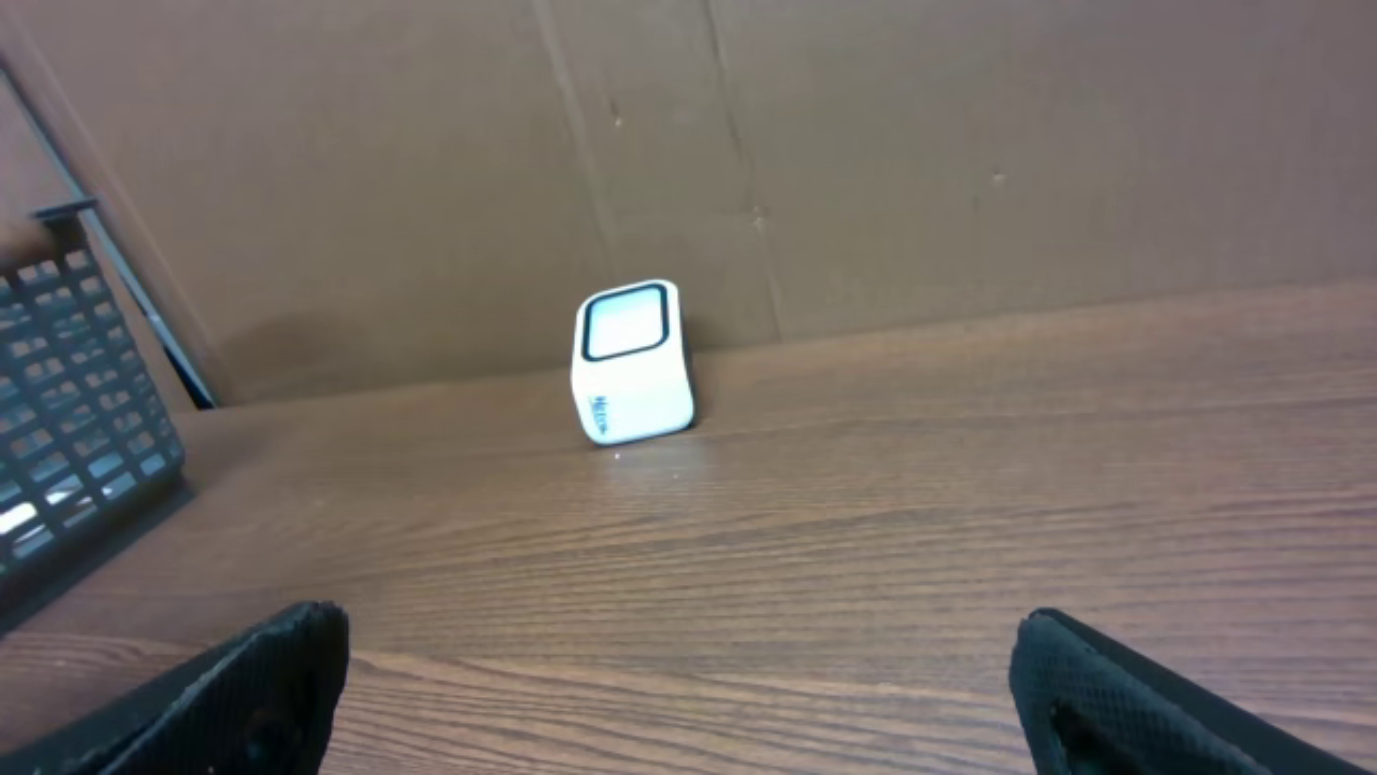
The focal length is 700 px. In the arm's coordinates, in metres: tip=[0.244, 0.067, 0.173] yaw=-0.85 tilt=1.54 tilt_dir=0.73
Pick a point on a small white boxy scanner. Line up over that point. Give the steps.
Small white boxy scanner: at (635, 360)
Going straight down, the gripper lands: below the picture
Error right in the picture ~ -0.074 m
Error up in the picture ~ 0.418 m
Picture right, in the arm's axes = (cos(yaw), sin(yaw)) = (cos(-0.85), sin(-0.85)) = (0.660, -0.751)
Picture up, in the arm's axes = (-sin(yaw), cos(yaw)) = (0.751, 0.660)
Move = error right * picture right + error up * picture up = -0.074 * (0.660, -0.751) + 0.418 * (0.751, 0.660) = (0.265, 0.331) m
Target = tip + move = (0.244, 0.067) + (0.265, 0.331) = (0.509, 0.398) m
Distance to move = sqrt(0.265**2 + 0.331**2) = 0.424 m
Lined up before moving (within 0.02 m)? 0.424 >= 0.02, so no
